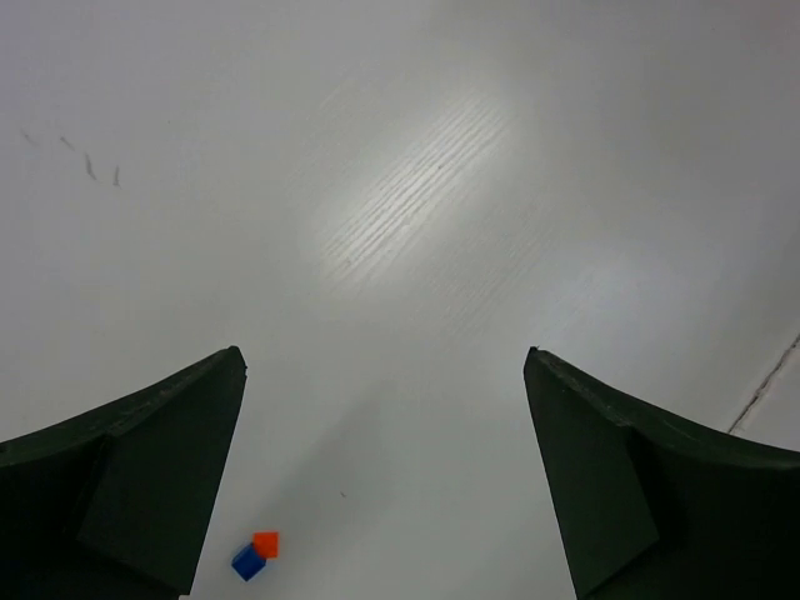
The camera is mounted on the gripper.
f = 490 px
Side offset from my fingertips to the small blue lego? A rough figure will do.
left 98 mm

